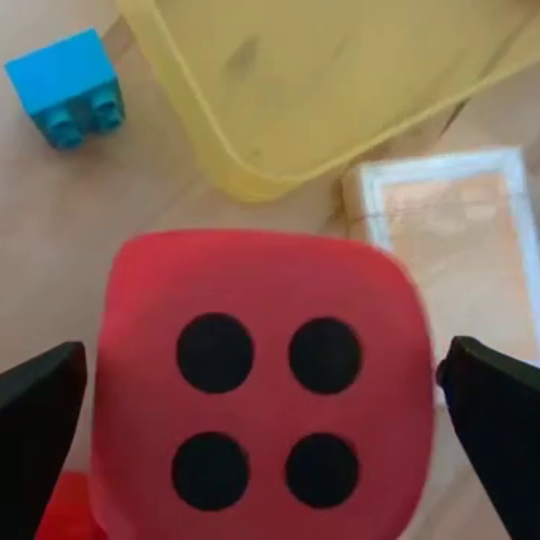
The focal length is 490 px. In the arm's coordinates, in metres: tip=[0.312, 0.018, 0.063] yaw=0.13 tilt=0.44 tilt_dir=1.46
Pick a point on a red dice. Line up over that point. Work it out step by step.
Red dice: pixel (266, 410)
Spot straight below the gripper: (263, 359)
Error right in the picture ~ -0.002 m
Error up in the picture ~ -0.008 m
Picture right, in the arm's axes = (cos(yaw), sin(yaw)) = (cos(0.13), sin(0.13)) = (0.992, 0.130)
Picture up, in the arm's axes = (-sin(yaw), cos(yaw)) = (-0.130, 0.992)
Move = error right * picture right + error up * picture up = -0.002 * (0.992, 0.130) + (-0.008) * (-0.130, 0.992) = (-0.001, -0.008) m
Goal = tip + move = (0.312, 0.018) + (-0.001, -0.008) = (0.311, 0.010) m
Length of the move = sqrt((-0.001)**2 + (-0.008)**2) = 0.008 m
Lined up before moving (within 0.02 m)? 0.008 < 0.02, so yes
